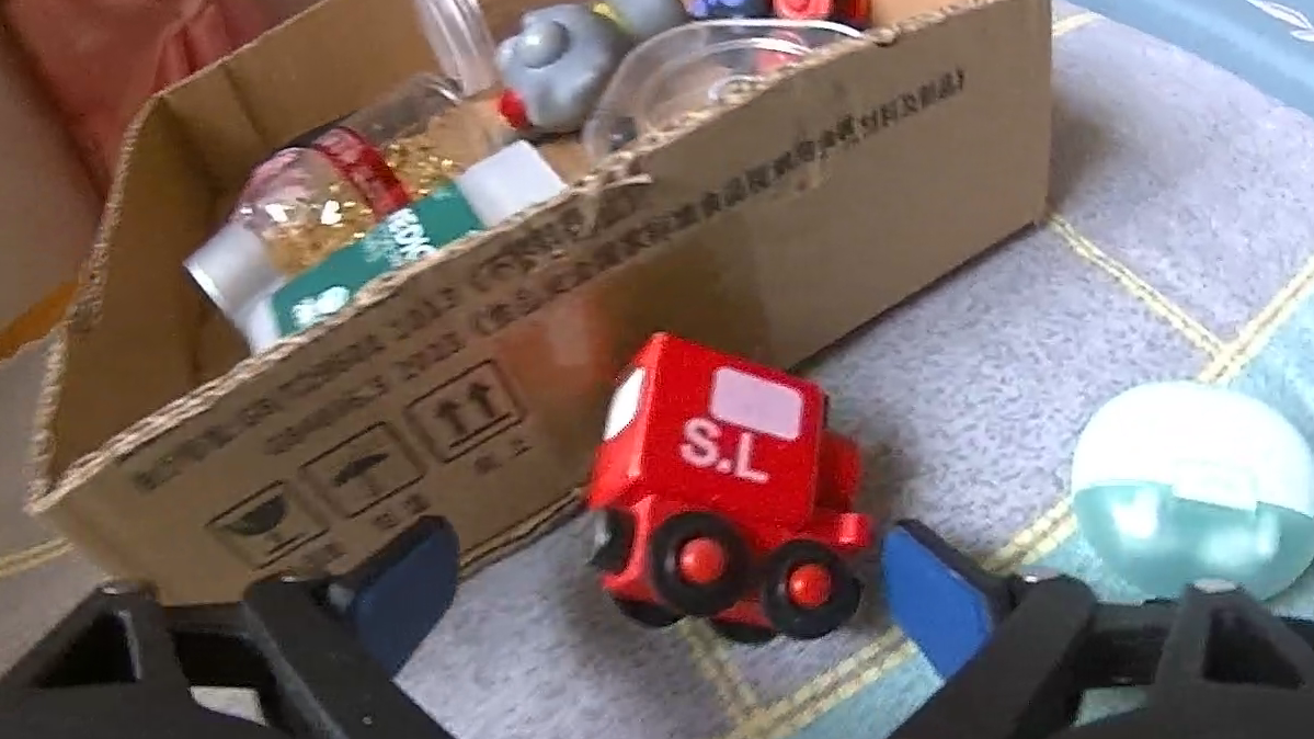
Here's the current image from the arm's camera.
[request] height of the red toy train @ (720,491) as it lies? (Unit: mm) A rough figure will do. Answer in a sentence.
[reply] It's 50 millimeters tall.
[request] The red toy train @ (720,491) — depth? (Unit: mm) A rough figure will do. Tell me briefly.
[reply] Somewhere near 141 millimeters.
